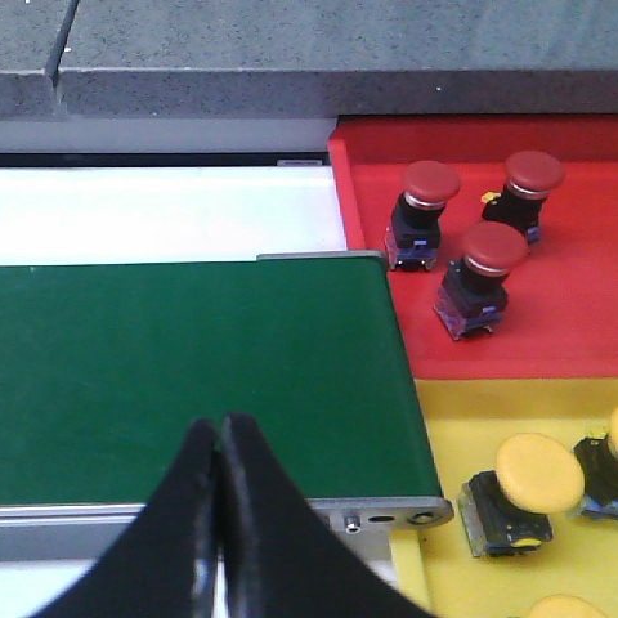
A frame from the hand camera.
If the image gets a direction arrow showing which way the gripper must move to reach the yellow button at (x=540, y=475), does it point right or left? right
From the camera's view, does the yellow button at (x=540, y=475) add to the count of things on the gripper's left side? no
